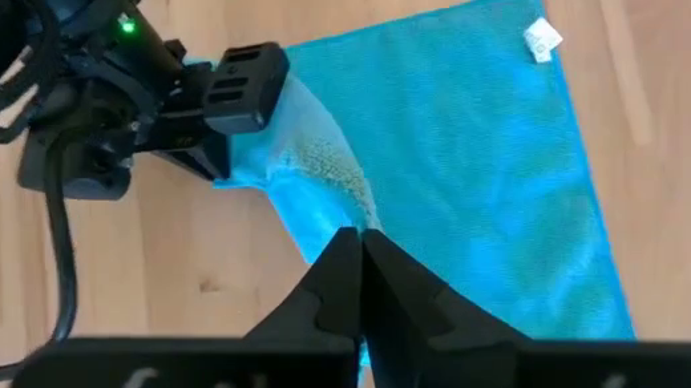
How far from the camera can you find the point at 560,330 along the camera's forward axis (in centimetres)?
29.3

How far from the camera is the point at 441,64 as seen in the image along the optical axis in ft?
1.041

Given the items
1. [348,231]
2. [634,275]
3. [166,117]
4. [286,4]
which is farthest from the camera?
[286,4]

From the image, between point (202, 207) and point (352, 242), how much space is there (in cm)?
26.7

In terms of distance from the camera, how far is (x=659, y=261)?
0.947 feet

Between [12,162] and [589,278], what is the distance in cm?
47.7

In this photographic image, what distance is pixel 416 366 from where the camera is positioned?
66 millimetres

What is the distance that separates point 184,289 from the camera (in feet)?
1.109

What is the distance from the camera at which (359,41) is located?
328mm

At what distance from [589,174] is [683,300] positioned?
3.74 inches

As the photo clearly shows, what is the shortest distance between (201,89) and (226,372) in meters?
0.234

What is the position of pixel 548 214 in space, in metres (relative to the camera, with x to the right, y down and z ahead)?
(0.135, 0.014, 0.299)

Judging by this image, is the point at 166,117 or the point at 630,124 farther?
the point at 630,124

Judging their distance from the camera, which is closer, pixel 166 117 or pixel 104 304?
pixel 166 117

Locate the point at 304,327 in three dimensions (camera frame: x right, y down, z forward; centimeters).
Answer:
(-0.6, 1.9, 6.1)

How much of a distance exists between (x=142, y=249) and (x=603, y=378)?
1.192ft

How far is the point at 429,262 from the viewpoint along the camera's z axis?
0.308 meters

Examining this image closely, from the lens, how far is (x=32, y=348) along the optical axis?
356mm

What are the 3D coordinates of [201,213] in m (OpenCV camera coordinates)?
(-0.116, 0.015, 0.340)

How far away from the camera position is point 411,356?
6.8 centimetres

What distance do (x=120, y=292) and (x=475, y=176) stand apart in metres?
0.295

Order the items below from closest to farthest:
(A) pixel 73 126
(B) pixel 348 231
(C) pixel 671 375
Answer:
(C) pixel 671 375, (B) pixel 348 231, (A) pixel 73 126

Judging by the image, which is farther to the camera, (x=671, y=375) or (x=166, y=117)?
(x=166, y=117)
